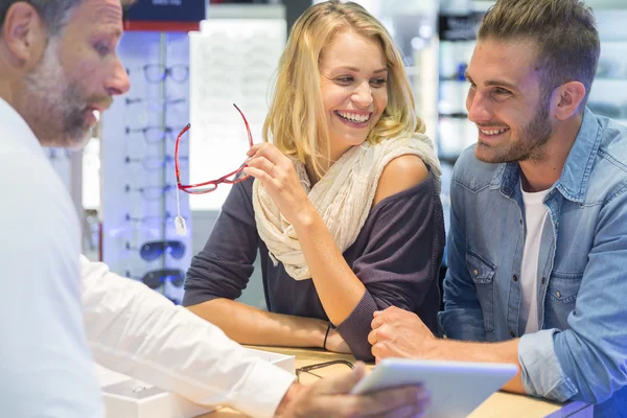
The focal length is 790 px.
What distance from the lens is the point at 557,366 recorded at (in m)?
1.84

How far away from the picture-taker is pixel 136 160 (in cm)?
471

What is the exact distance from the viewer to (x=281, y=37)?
6.11 m

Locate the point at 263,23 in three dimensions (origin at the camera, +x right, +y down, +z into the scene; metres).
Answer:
(-0.38, -1.43, 6.12)

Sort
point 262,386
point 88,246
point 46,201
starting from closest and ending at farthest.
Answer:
point 46,201 → point 262,386 → point 88,246

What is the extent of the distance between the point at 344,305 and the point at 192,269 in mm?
589

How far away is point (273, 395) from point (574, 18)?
131cm

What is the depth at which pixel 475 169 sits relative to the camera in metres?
2.43

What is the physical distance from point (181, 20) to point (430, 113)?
2.57m

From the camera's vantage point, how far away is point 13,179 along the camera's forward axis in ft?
3.47

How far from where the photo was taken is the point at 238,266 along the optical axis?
2.51 m

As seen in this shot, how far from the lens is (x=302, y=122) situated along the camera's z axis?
8.36 ft

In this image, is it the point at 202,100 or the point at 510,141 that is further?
the point at 202,100

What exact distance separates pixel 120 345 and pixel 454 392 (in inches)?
27.1

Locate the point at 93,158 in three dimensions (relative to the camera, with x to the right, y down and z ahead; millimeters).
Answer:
(-1869, -431, 6750)

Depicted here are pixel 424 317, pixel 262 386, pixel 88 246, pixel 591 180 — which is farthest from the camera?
pixel 88 246

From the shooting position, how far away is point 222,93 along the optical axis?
627 cm

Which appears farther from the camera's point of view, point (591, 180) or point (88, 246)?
point (88, 246)

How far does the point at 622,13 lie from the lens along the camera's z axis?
598 centimetres

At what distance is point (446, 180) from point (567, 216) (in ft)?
14.4

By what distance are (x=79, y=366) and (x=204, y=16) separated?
12.1 feet

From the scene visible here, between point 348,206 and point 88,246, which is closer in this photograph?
point 348,206

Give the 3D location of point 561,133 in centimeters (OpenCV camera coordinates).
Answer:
(68, -21, 217)
